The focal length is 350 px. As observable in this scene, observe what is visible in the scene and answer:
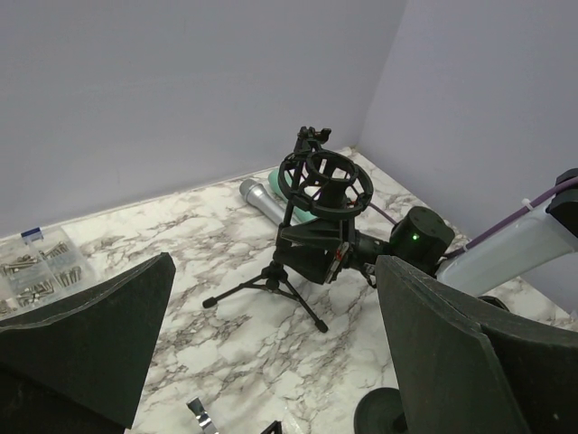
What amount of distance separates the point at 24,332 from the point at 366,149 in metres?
1.038

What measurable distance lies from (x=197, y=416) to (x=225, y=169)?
521mm

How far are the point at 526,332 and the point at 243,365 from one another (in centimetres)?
48.6

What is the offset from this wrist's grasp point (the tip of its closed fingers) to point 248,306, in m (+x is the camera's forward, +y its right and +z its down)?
(0.429, -0.063, 0.119)

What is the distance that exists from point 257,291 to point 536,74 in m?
0.656

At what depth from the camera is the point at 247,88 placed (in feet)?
2.297

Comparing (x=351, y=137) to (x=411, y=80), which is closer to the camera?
(x=411, y=80)

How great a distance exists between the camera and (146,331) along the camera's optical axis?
123 millimetres

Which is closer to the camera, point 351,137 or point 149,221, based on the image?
point 149,221

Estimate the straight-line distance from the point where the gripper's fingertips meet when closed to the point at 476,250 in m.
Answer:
0.370

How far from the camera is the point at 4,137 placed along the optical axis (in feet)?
1.651

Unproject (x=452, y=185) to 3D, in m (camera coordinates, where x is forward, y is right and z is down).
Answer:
(0.862, 0.395, -0.087)

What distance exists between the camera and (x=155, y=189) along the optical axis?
72.1 cm

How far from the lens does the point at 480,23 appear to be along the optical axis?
710 millimetres

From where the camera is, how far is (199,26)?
1.858 ft

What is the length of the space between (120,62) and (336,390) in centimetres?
58.0

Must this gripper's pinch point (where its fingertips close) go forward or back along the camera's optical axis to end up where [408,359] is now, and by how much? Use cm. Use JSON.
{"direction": "back", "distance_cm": 3.9}

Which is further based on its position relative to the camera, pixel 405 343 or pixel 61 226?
pixel 61 226

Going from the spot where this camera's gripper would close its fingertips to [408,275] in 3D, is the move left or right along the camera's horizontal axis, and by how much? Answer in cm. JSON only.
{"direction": "right", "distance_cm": 4.5}

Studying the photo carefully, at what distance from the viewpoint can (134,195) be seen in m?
0.699

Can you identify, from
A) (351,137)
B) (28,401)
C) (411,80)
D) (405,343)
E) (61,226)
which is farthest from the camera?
(351,137)

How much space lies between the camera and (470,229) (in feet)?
2.824

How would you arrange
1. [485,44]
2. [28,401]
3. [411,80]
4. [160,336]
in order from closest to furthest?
[28,401] < [160,336] < [485,44] < [411,80]

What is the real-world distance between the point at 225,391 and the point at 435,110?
0.750m

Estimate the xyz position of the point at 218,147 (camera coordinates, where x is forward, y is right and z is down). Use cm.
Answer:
(75.2, -15.6, -15.6)

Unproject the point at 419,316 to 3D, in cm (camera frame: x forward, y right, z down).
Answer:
(10.0, 3.7, 2.7)

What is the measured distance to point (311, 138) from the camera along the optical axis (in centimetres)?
39.5
